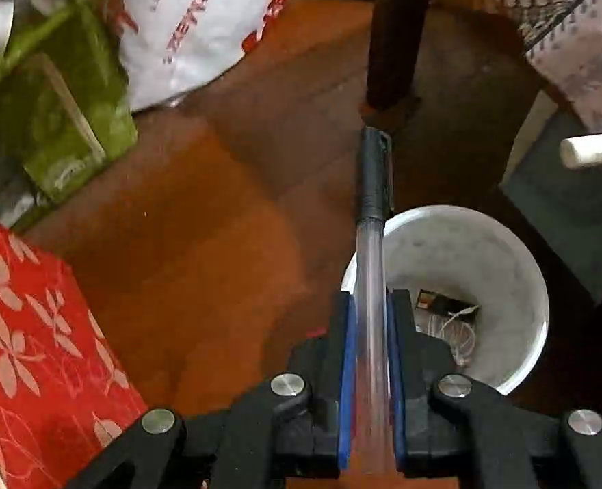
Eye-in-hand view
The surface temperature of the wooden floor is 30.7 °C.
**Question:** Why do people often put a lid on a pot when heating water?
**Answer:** A lid traps heat so the water boils faster.

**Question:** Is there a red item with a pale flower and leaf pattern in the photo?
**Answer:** Yes, a red item with a pale floral pattern is at the left edge.

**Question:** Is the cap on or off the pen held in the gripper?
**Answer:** on the pen

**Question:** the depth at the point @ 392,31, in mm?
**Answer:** 466 millimetres.

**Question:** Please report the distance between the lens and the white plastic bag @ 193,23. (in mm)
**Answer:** 584 millimetres.

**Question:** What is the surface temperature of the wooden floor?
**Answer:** 30.7 °C

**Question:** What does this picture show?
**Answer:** A black gripper holds a clear pen with a black cap above a white bin on a reddish-brown wooden floor, with bags and a red floral item nearby.

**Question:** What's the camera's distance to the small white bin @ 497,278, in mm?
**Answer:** 384 millimetres.

